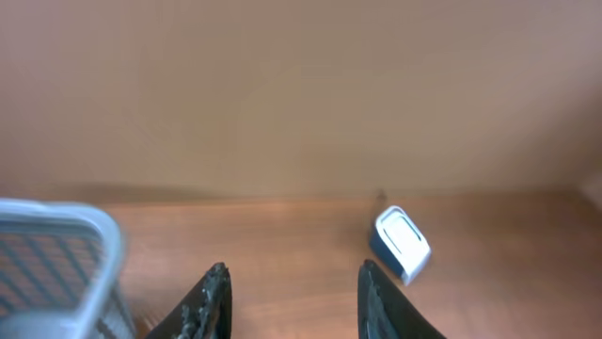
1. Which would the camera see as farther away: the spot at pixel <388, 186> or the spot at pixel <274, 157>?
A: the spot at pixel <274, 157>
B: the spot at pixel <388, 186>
B
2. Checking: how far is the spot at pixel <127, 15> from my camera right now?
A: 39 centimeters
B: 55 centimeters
A
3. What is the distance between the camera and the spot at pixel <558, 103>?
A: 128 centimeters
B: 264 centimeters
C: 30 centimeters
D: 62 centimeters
D
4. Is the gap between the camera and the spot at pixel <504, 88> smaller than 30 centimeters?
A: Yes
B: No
B
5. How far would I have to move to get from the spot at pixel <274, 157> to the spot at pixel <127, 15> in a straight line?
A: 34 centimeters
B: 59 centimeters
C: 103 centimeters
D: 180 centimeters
A
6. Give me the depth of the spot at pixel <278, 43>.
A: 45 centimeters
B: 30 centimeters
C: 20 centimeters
A
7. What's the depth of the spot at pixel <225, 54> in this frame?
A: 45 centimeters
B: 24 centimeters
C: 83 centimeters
A
